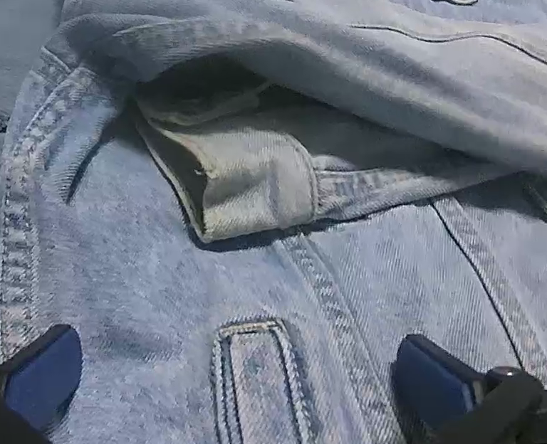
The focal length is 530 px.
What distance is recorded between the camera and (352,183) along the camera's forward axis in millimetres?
192

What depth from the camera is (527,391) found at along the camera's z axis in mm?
88

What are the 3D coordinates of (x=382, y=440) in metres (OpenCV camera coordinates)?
(0.030, 0.057, 0.131)

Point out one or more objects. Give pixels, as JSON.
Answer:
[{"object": "denim jacket", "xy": [368, 251]}]

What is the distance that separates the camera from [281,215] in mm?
175

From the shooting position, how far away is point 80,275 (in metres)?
0.15

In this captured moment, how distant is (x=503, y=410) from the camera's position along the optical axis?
0.08 m

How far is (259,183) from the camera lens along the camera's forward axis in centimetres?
17.7

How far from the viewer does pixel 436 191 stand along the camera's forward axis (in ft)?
0.66

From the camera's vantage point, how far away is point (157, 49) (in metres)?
0.18
